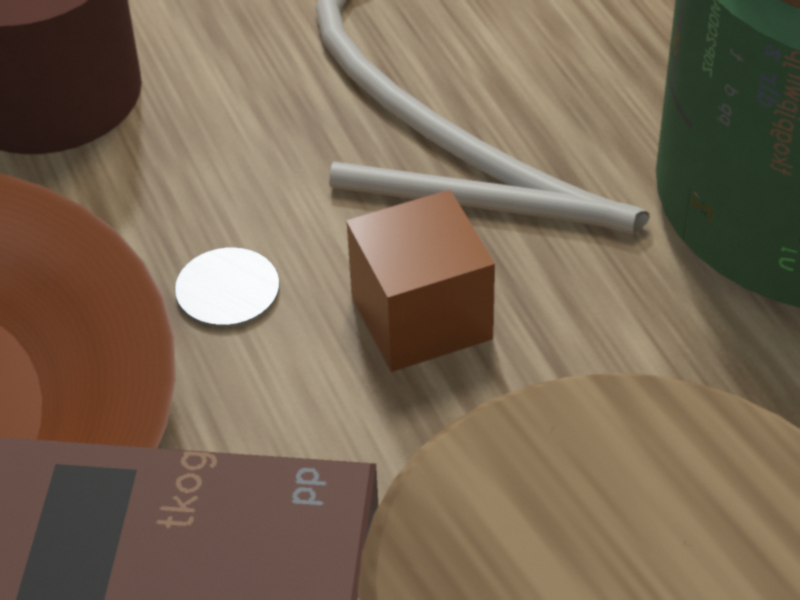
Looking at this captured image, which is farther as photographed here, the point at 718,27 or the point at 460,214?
the point at 460,214

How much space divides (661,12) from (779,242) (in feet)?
0.377

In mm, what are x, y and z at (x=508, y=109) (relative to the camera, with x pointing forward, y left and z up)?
(455, -28, 49)

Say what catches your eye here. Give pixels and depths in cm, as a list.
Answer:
- cube (421, 280): 38.1 cm

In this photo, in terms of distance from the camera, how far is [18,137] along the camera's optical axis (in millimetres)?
444

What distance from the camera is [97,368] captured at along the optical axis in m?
0.385

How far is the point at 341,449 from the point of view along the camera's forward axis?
382 mm

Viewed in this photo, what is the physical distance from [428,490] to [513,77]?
280 mm

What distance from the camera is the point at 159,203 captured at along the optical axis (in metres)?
0.435

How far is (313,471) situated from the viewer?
26.1 centimetres

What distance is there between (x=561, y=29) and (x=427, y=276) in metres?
0.123

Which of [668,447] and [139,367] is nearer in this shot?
[668,447]

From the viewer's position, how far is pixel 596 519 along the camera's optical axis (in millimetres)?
193

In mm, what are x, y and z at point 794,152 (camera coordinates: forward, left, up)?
(367, -83, 31)

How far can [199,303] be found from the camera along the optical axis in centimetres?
40.9

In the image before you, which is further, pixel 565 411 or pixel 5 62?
pixel 5 62

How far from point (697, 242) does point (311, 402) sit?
97mm

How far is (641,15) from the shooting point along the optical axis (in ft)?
1.573
